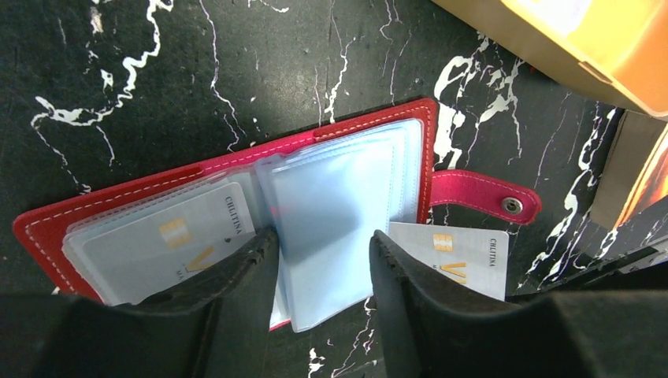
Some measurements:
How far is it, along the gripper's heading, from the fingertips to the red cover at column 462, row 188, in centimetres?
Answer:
The red cover is 3.3 cm ahead.
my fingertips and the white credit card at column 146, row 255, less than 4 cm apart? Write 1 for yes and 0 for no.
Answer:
0
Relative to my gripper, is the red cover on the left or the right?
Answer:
Going by the photo, right.
